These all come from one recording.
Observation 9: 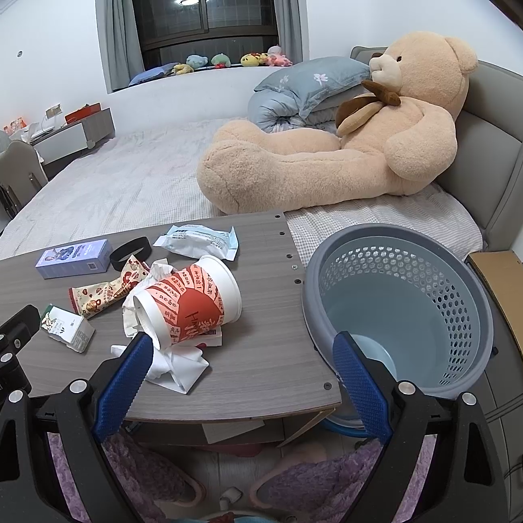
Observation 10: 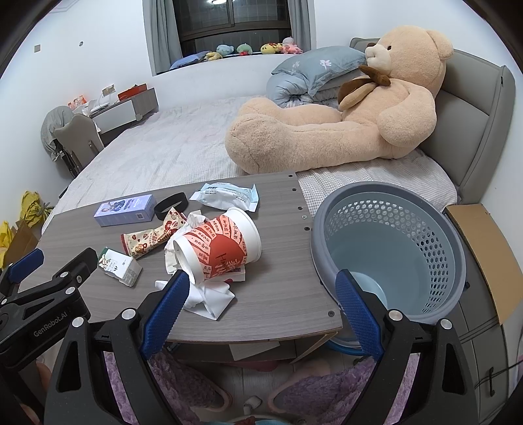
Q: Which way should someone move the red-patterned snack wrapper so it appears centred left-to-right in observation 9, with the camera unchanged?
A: right
